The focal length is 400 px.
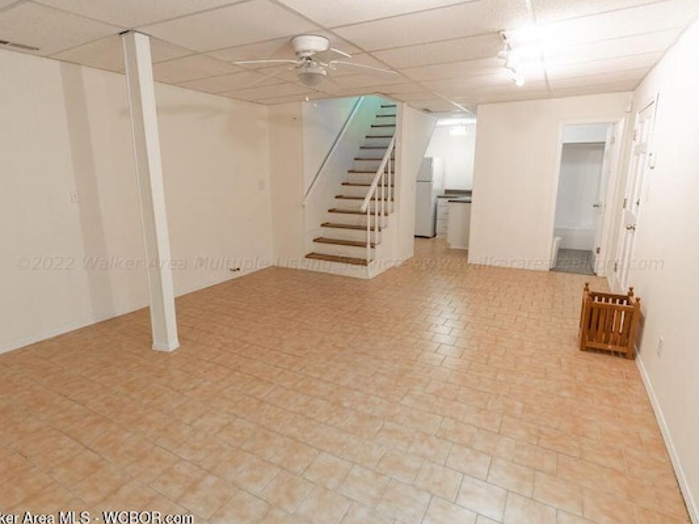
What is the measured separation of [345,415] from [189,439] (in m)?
0.91

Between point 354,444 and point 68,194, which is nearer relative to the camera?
point 354,444

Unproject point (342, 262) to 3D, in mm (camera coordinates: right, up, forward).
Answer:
(-98, -9, 5605)

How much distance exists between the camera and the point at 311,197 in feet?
19.5

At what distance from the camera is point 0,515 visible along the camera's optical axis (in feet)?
5.62

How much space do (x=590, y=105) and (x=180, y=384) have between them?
18.7 feet

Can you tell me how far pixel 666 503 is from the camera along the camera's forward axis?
1.83m

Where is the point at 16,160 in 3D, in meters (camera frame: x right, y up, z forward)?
(-2.69, 0.82, 3.16)

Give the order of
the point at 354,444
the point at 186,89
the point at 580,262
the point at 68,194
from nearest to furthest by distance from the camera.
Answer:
the point at 354,444 < the point at 68,194 < the point at 186,89 < the point at 580,262

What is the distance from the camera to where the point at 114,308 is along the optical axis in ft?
13.3

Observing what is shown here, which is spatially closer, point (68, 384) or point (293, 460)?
point (293, 460)

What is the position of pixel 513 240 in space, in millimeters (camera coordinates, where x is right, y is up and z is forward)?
(2425, 321, 6022)

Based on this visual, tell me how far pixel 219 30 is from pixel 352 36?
2.93 ft

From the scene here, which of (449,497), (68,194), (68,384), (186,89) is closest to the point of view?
(449,497)

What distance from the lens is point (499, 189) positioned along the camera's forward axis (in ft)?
19.6

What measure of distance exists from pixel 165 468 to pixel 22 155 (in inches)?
112

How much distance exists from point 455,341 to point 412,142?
11.9 feet

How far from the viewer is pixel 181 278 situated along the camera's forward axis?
476cm

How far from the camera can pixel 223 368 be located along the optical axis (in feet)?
9.91

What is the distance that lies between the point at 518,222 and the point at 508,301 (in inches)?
73.6

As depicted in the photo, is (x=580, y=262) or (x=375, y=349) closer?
(x=375, y=349)

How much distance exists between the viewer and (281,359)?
125 inches

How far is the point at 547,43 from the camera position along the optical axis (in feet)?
9.92
